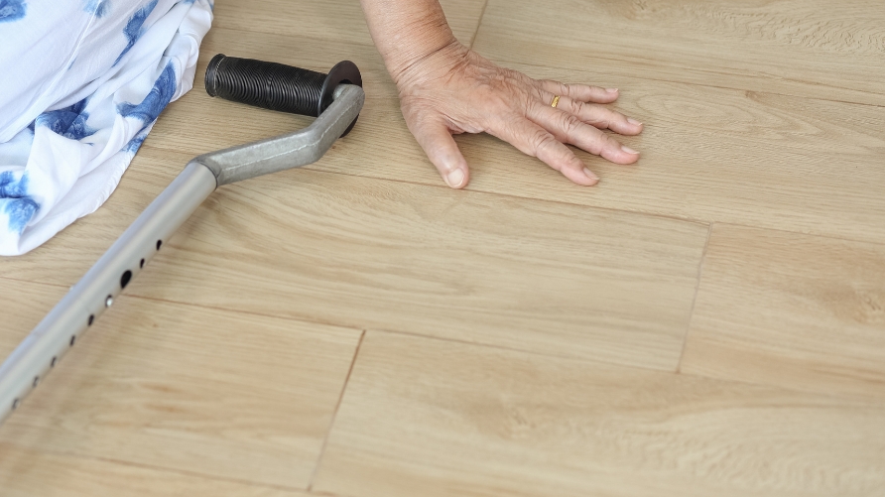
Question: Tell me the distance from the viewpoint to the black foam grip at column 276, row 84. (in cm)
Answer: 130.2 centimetres

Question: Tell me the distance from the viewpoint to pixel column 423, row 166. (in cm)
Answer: 129.7 centimetres

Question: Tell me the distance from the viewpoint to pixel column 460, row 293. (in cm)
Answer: 119.2 centimetres

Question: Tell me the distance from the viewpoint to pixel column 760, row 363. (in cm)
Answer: 113.0 centimetres

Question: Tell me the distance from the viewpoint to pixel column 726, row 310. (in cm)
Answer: 116.6 centimetres

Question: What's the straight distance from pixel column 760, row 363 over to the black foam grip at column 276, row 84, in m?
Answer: 0.390 metres

